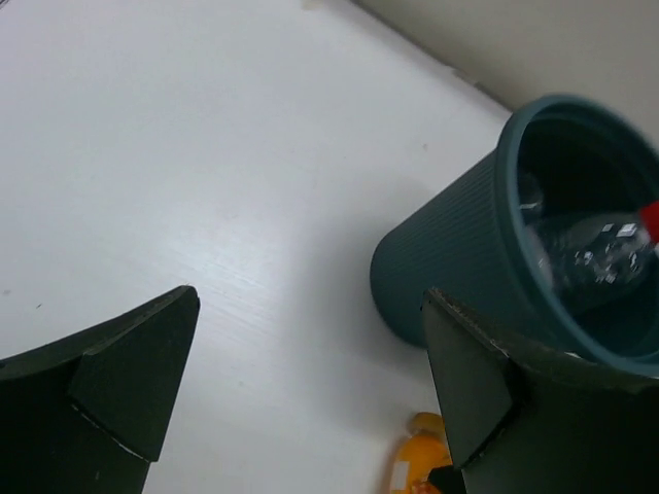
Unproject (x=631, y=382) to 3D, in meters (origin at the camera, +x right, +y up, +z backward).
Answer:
(0.049, -0.021, -0.063)

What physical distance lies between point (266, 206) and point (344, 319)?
157 millimetres

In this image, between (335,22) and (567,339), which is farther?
(335,22)

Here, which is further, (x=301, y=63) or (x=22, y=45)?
(x=301, y=63)

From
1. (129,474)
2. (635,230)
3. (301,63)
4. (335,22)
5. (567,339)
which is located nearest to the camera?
(129,474)

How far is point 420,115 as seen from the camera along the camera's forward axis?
59.8 cm

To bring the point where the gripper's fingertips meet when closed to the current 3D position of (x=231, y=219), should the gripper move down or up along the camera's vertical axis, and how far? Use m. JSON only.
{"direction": "up", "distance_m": 0.051}

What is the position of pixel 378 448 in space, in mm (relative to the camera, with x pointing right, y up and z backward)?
(62, -216, -439)

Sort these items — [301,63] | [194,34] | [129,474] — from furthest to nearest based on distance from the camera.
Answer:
[301,63]
[194,34]
[129,474]

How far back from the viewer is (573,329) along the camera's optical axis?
254mm

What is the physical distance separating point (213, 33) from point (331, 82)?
16.1 cm

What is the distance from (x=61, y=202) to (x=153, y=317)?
1.129 feet

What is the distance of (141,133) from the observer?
1.409 feet

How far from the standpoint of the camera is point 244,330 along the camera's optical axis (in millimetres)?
418

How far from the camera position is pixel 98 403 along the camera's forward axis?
8.5cm

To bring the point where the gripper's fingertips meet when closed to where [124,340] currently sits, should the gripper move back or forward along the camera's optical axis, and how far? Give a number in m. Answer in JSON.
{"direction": "back", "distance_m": 0.054}

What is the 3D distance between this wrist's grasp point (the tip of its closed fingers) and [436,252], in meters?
0.243

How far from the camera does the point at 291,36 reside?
54.4 cm

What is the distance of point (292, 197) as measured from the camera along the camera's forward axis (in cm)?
48.0

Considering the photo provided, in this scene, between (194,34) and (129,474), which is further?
(194,34)

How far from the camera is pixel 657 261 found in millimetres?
369

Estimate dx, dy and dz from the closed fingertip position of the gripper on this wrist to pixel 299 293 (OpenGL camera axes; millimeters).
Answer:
(-20, -31, -301)

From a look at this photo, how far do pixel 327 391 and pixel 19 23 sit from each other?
500 mm

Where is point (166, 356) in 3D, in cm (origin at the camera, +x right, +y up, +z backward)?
(-4.7, -3.2, -12.1)

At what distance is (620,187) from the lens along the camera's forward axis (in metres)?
0.383

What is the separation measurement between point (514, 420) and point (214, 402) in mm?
360

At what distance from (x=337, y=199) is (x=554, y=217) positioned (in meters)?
0.242
